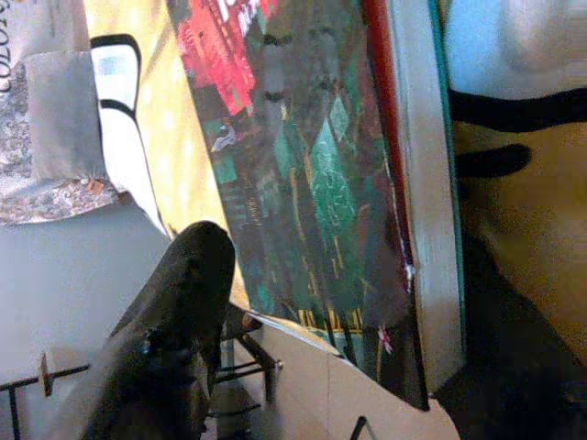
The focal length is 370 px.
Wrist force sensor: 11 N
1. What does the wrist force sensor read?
The wrist force sensor reads 11 N.
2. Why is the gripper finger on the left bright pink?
It isn't pink; it's black.
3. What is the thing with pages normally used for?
Reading
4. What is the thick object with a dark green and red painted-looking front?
A book
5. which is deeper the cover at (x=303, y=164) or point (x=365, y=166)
cover at (x=303, y=164)
